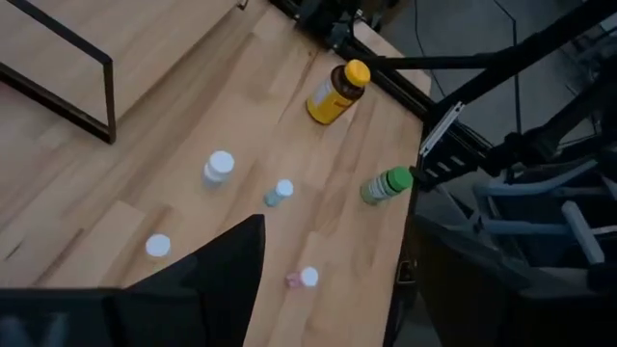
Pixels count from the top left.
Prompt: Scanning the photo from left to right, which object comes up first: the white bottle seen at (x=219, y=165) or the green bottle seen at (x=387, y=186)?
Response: the white bottle

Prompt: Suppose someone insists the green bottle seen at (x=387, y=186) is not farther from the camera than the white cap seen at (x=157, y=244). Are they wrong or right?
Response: wrong

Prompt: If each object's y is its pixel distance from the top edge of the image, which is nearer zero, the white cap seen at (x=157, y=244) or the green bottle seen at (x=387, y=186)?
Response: the green bottle

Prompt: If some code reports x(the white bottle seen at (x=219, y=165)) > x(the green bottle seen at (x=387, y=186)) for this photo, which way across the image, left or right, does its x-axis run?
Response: left

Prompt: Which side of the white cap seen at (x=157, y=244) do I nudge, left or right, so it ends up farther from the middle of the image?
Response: right

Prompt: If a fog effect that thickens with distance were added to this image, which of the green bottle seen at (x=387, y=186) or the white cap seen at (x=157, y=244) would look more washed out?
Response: the green bottle

